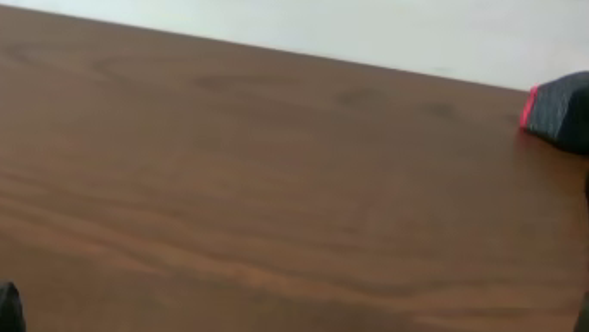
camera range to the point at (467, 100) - 56.2 centimeters.
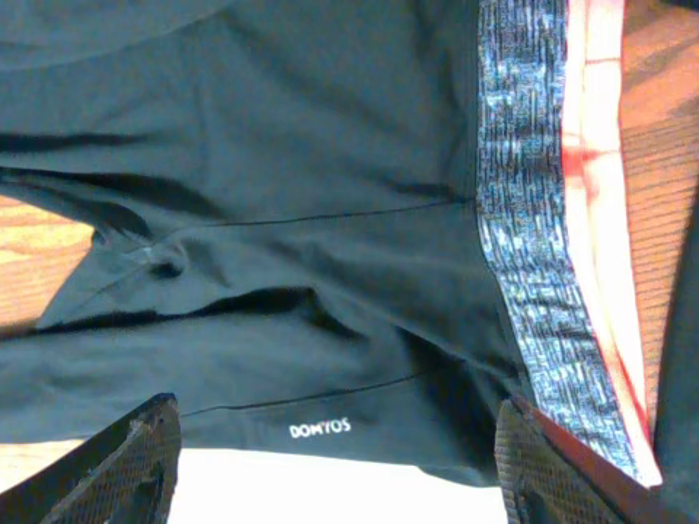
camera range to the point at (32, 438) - 36.3 centimeters.
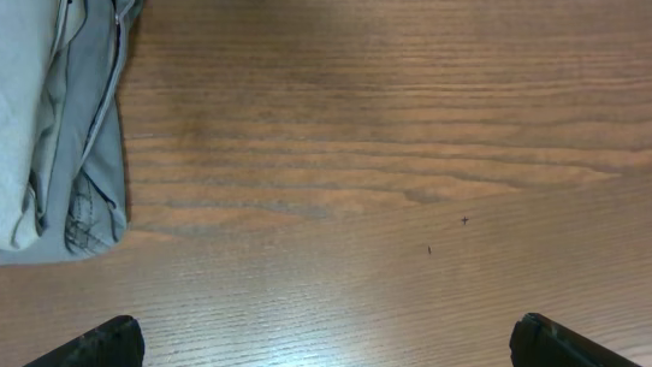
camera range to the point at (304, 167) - 28.5 centimeters.
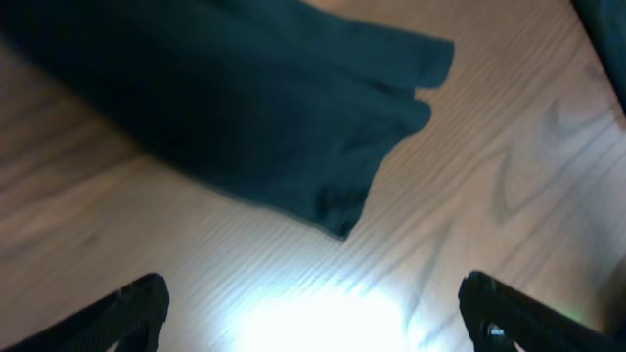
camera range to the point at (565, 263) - 28.2 centimeters.
